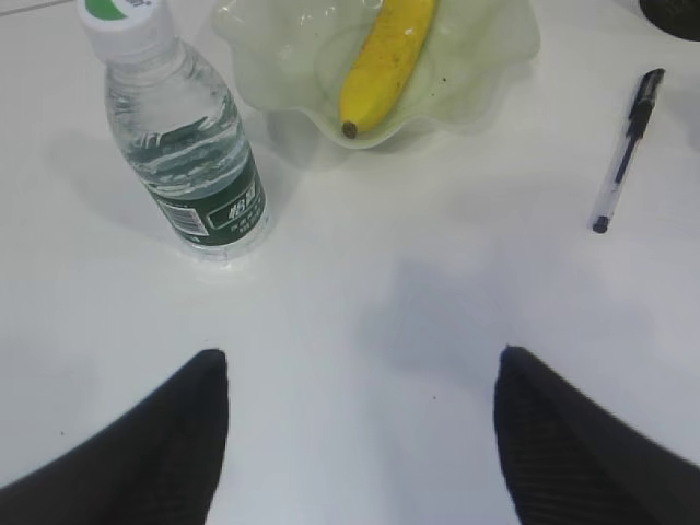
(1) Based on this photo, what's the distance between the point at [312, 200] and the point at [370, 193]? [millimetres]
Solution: 40
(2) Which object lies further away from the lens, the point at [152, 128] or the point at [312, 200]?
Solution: point at [312, 200]
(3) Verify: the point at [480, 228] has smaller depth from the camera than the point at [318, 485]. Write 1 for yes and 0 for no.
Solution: 0
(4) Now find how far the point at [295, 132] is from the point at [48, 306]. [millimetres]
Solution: 196
